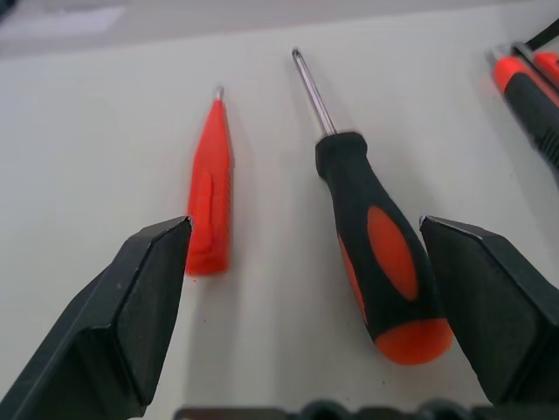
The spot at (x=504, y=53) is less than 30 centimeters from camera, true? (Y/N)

Y

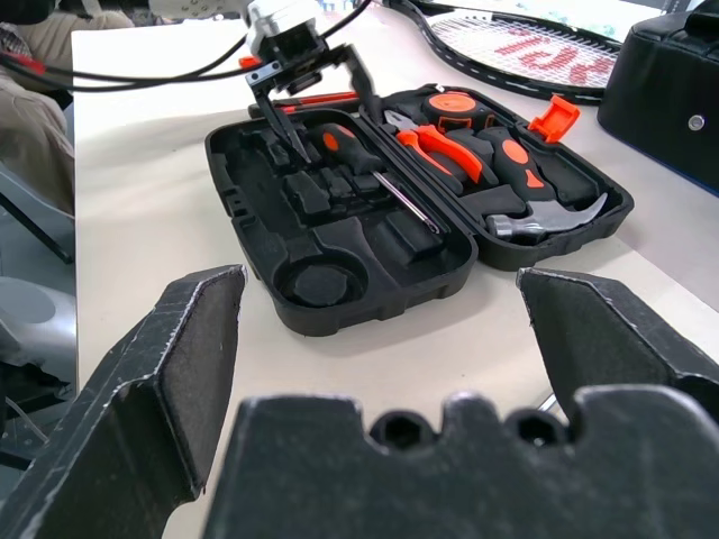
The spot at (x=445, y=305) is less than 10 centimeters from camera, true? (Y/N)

N

